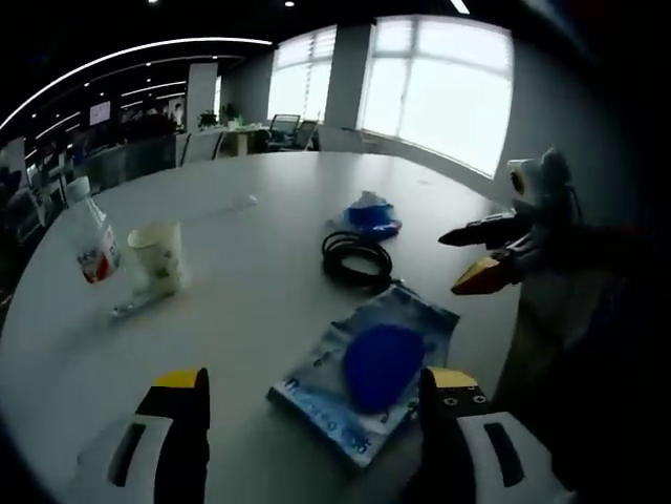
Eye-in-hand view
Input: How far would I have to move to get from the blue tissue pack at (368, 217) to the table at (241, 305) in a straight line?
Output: 28.7 cm
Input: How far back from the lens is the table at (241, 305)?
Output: 25.3 cm
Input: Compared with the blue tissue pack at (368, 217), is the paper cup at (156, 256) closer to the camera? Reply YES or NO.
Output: YES
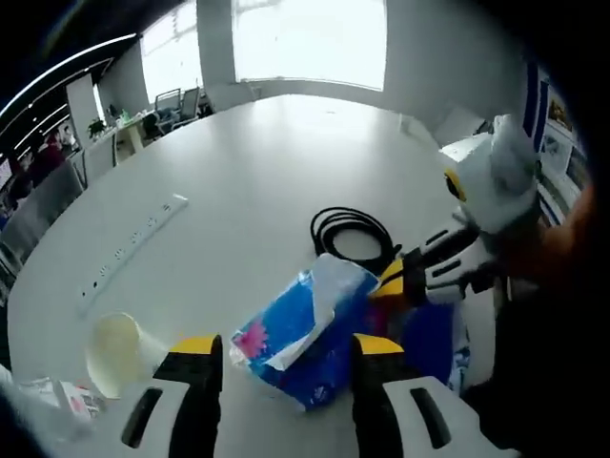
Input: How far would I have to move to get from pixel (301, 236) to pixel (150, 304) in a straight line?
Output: 23.1 cm
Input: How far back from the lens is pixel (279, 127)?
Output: 63.7 cm
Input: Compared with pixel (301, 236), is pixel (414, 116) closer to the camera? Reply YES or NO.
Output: NO
